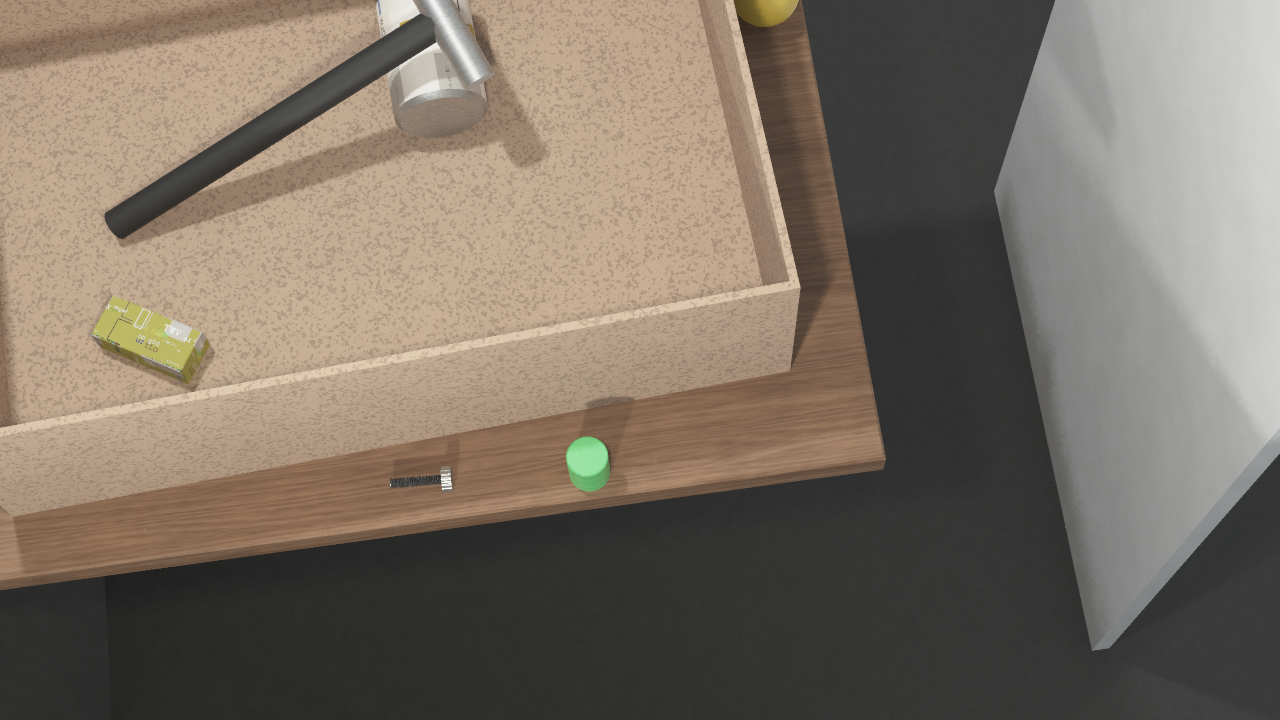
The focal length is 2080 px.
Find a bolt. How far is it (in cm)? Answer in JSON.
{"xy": [427, 480], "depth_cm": 156.1}
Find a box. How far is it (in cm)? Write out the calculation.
Pixel: (150, 339)
Edges: (100, 318), (201, 360)
Size in pixels = sqrt((201 - 100)**2 + (360 - 318)**2) = 109 px
Actual size ~ 8.4 cm
Depth = focal length * actual size / size in pixels = 2080 * 8.4 / 109 = 160.3 cm
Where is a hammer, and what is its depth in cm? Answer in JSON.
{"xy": [309, 105], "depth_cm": 158.4}
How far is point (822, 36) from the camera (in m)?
2.64
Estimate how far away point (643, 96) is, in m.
1.68
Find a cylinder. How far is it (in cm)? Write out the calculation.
Pixel: (588, 463)
Edges: (583, 437), (592, 490)
Size in pixels = sqrt((592 - 583)**2 + (490 - 437)**2) = 54 px
Actual size ~ 4.0 cm
Depth = focal length * actual size / size in pixels = 2080 * 4.0 / 54 = 154.1 cm
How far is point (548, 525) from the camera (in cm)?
242.6
